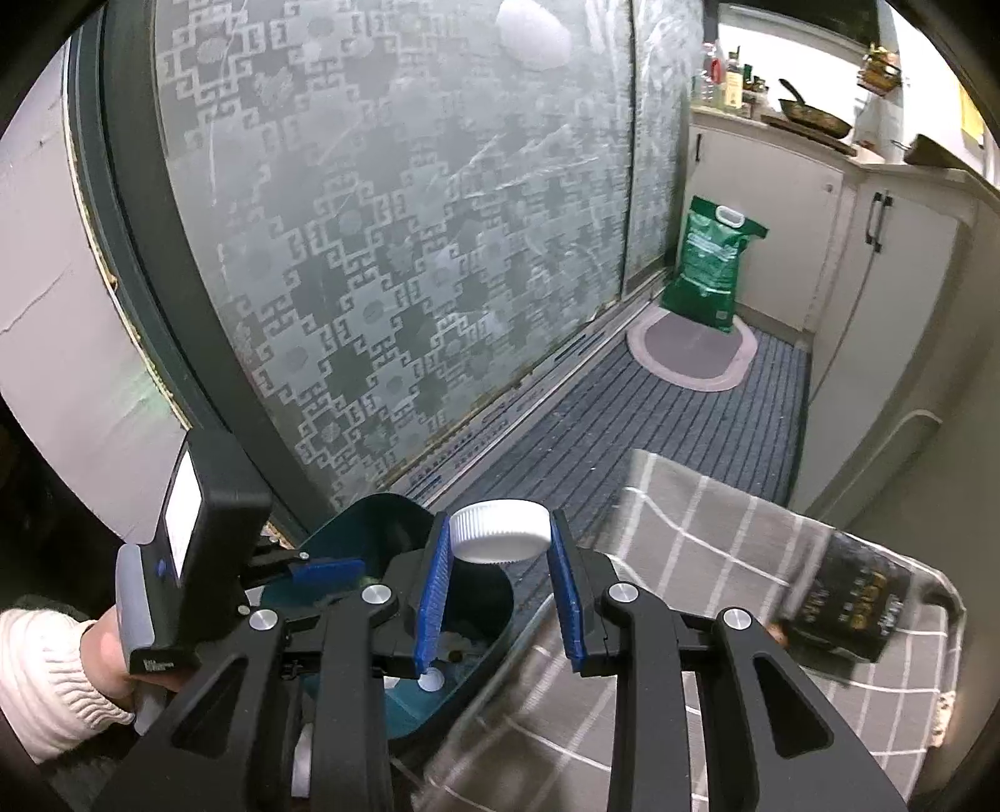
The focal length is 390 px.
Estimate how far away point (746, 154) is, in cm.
78.9
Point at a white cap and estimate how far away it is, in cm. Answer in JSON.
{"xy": [500, 531], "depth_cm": 10.1}
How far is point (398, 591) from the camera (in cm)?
8.4
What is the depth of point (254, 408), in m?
0.357
